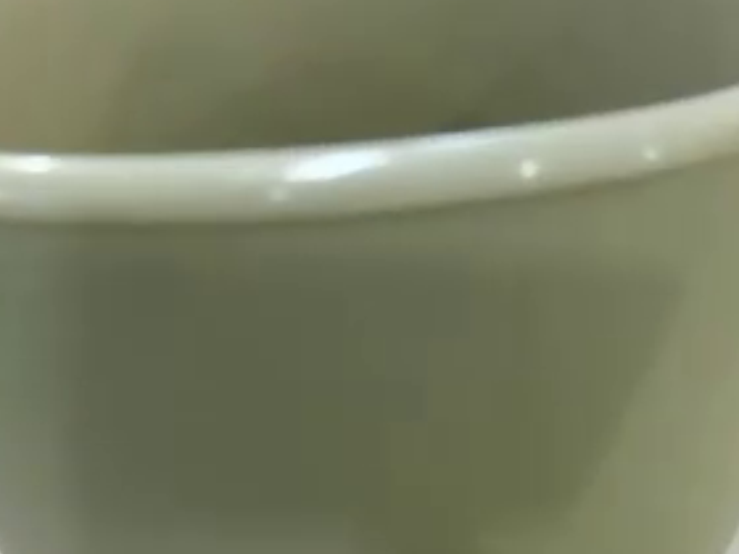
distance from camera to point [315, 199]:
1.8 inches
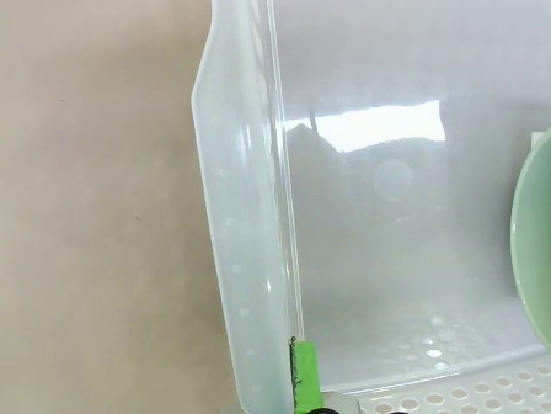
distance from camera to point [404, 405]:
6.8 inches
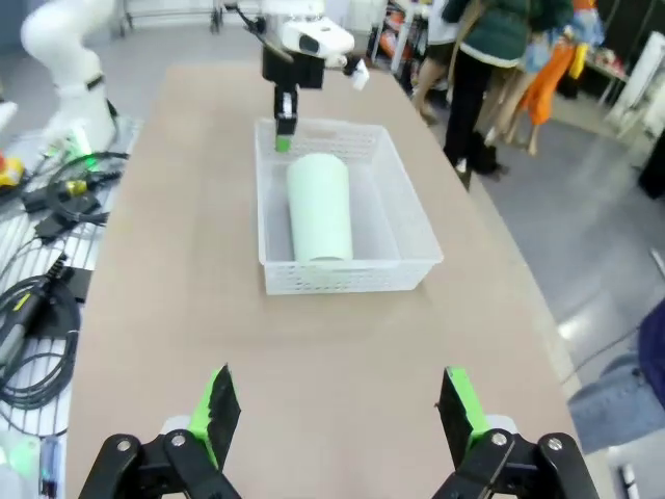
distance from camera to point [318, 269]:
16.1 inches
